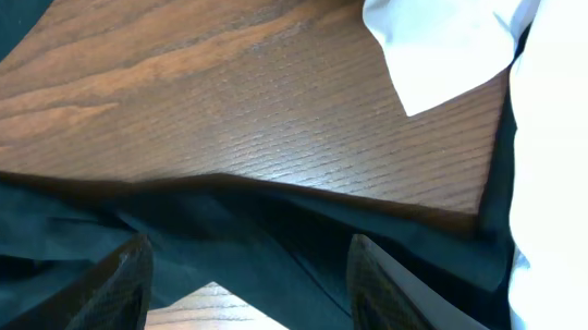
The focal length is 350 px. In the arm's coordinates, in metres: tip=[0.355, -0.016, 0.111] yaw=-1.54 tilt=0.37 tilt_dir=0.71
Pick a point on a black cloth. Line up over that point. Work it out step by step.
Black cloth: pixel (3, 243)
Where the gripper would land: (300, 163)
Offset right in the picture ≈ -0.226 m
Offset up in the picture ≈ -0.076 m
Picture right, in the arm's axes = (cos(yaw), sin(yaw)) = (cos(-1.54), sin(-1.54)) = (0.031, -1.000)
Picture up, in the arm's axes = (-sin(yaw), cos(yaw)) = (1.000, 0.031)
Move = offset right × picture right + offset up × picture up = -0.226 × (0.031, -1.000) + (-0.076) × (1.000, 0.031) = (-0.083, 0.224) m
Goal = tip + move = (0.355, -0.016) + (-0.083, 0.224) = (0.272, 0.208) m
Distance to move = √((-0.083)² + 0.224²) = 0.239 m
Lined up before the move (within 0.02 m)? 0.239 ≥ 0.02, so no
